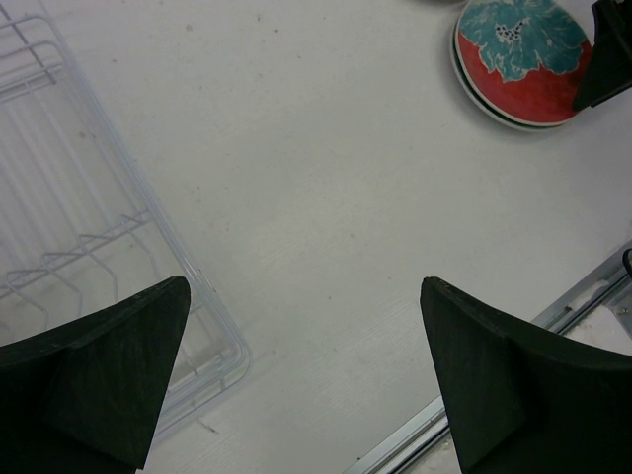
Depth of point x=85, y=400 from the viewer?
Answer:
8.5 centimeters
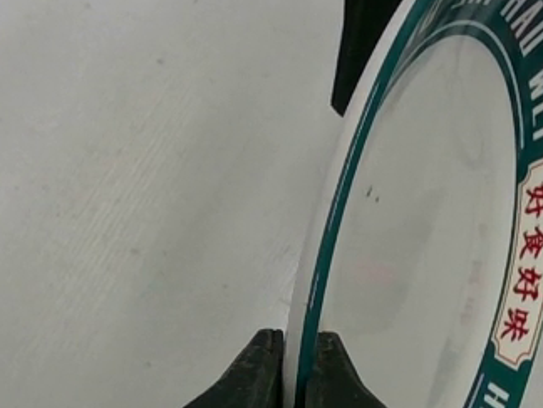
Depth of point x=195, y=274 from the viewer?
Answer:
46.6 centimeters
